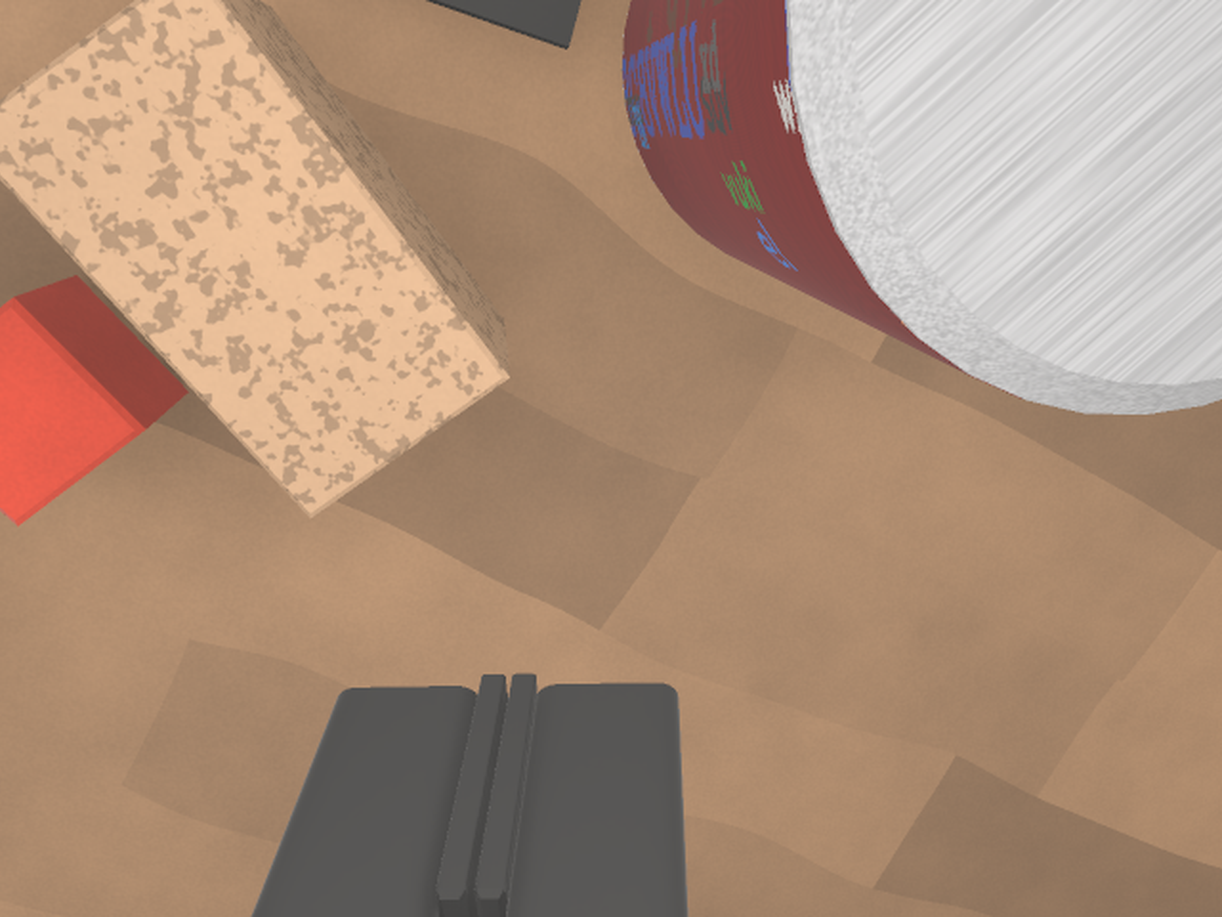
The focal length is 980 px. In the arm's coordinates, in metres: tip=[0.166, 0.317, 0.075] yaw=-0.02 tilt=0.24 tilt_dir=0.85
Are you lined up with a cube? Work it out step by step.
Cube: at (37, 396)
Spot straight below the gripper: (500, 440)
Offset right in the image ≈ -0.070 m
Offset up in the image ≈ 0.020 m
Image right, in the arm's axes = (cos(yaw), sin(yaw)) = (cos(-0.02), sin(-0.02)) = (1.000, -0.020)
Image up, in the arm's axes = (-sin(yaw), cos(yaw)) = (0.020, 1.000)
Move = offset right × image right + offset up × image up = -0.070 × (1.000, -0.020) + 0.020 × (0.020, 1.000) = (-0.070, 0.021) m
Goal = tip + move = (0.166, 0.317) + (-0.070, 0.021) = (0.096, 0.338) m
Distance to move = √((-0.070)² + 0.021²) = 0.073 m
Lined up (within 0.02 m)? 0.073 ≥ 0.02, so no
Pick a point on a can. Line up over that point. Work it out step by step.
Can: at (1072, 172)
Spot straight below the gripper: (500, 440)
Offset right in the image ≈ 0.049 m
Offset up in the image ≈ 0.054 m
Image right, in the arm's axes = (cos(yaw), sin(yaw)) = (cos(-0.02), sin(-0.02)) = (1.000, -0.020)
Image up, in the arm's axes = (-sin(yaw), cos(yaw)) = (0.020, 1.000)
Move = offset right × image right + offset up × image up = 0.049 × (1.000, -0.020) + 0.054 × (0.020, 1.000) = (0.050, 0.053) m
Goal = tip + move = (0.166, 0.317) + (0.050, 0.053) = (0.216, 0.370) m
Distance to move = √(0.050² + 0.053²) = 0.073 m
Lined up already (within 0.02 m)? 0.073 ≥ 0.02, so no
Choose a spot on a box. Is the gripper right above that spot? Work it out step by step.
Box: at (251, 237)
Spot straight below the gripper: (500, 440)
Offset right in the image ≈ -0.031 m
Offset up in the image ≈ 0.044 m
Image right, in the arm's axes = (cos(yaw), sin(yaw)) = (cos(-0.02), sin(-0.02)) = (1.000, -0.020)
Image up, in the arm's axes = (-sin(yaw), cos(yaw)) = (0.020, 1.000)
Move = offset right × image right + offset up × image up = -0.031 × (1.000, -0.020) + 0.044 × (0.020, 1.000) = (-0.030, 0.045) m
Goal = tip + move = (0.166, 0.317) + (-0.030, 0.045) = (0.136, 0.362) m
Distance to move = √((-0.030)² + 0.045²) = 0.054 m
Lined up (within 0.02 m)? 0.054 ≥ 0.02, so no
